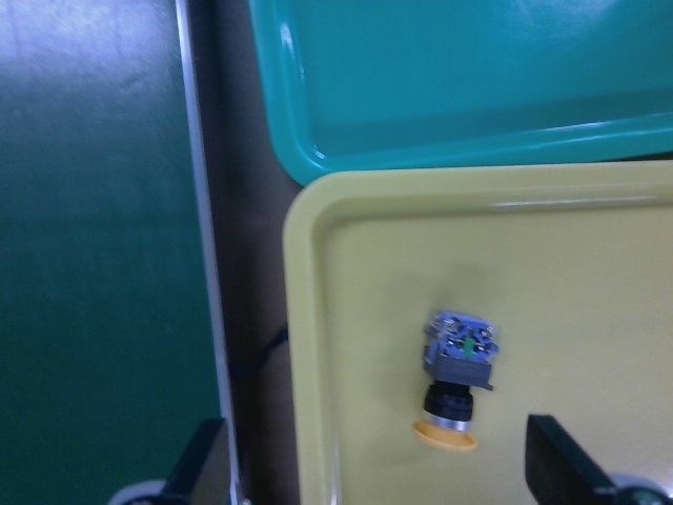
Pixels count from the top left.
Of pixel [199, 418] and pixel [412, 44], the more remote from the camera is pixel [412, 44].
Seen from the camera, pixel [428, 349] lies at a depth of 29 centimetres.
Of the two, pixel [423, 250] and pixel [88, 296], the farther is pixel [423, 250].
